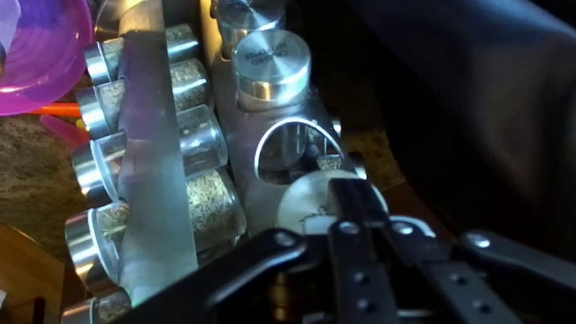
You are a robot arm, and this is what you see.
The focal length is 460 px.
Question: Check whether the distance from the camera to the point at 573,259 is below 20 centimetres.
Answer: nope

Question: Check whether the distance from the camera to the point at 470,114 is below 47 centimetres.
Answer: yep

Question: Check whether the distance from the camera to the point at 509,169 is below 40 centimetres.
Answer: yep

Question: Check whether the distance from the camera to the point at 515,151 is below 42 centimetres.
Answer: yep

Question: Check whether the distance from the camera to the point at 64,121 is below 70 centimetres.
Answer: yep

